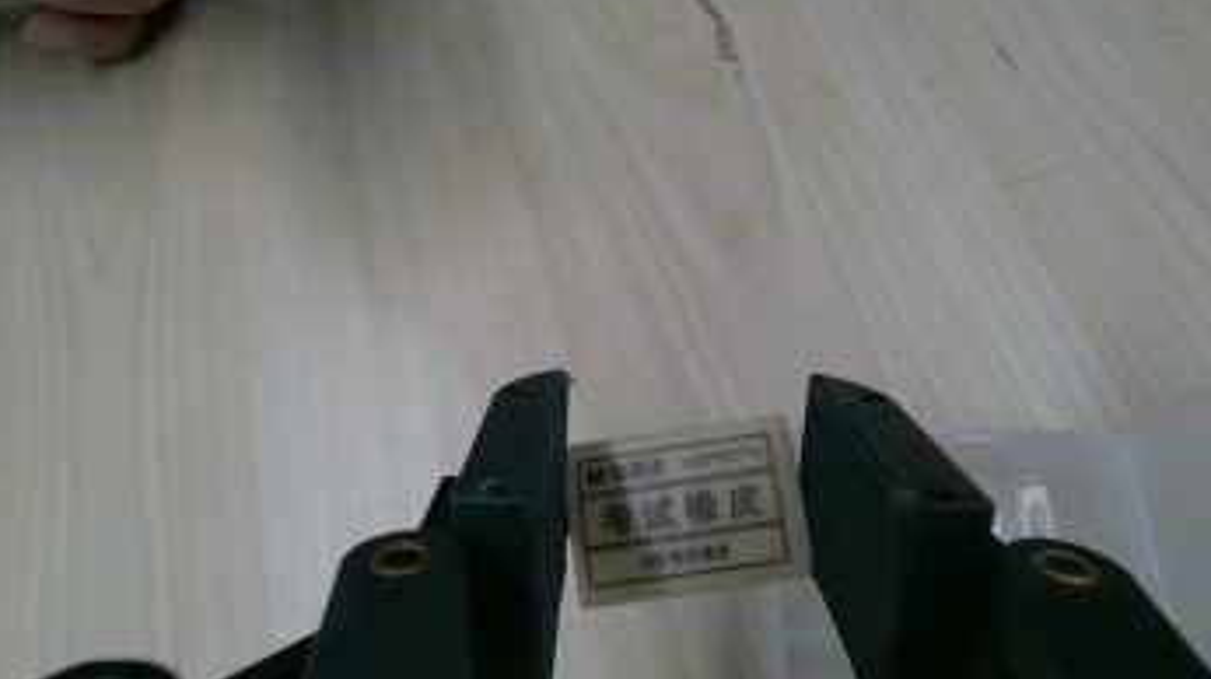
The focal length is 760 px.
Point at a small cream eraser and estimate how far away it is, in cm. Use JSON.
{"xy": [680, 495], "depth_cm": 8.9}
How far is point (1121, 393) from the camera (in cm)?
18.9
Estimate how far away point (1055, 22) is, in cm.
24.3
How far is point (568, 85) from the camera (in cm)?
23.9
